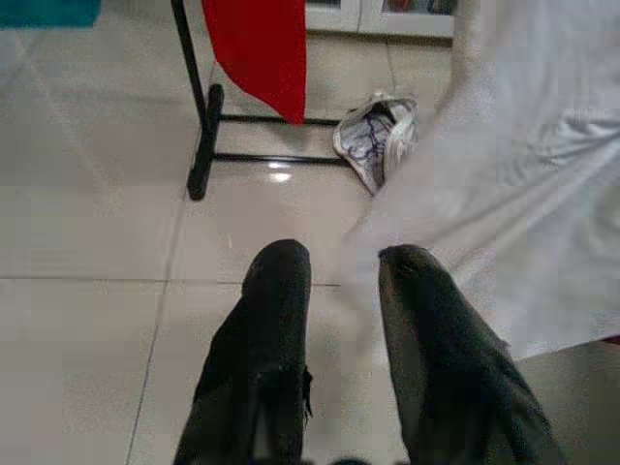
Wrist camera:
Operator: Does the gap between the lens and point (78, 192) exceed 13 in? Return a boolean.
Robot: true
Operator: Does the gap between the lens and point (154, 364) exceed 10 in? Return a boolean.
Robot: true
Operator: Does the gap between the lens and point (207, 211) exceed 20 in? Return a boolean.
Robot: true
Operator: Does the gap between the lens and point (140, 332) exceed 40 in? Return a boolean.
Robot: false
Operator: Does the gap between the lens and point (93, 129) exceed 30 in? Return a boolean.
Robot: true
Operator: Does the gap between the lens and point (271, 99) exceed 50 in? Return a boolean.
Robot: false
